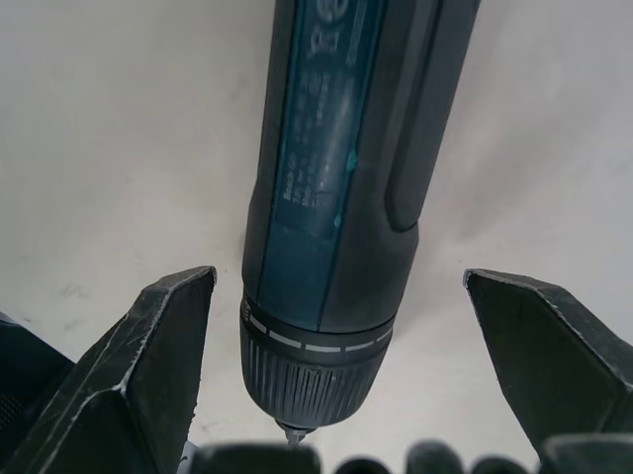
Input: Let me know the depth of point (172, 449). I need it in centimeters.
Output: 7.3 centimeters
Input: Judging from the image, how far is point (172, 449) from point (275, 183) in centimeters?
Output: 5.4 centimeters
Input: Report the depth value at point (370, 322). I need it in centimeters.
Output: 8.6 centimeters
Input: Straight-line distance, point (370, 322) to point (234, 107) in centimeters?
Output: 6.1 centimeters
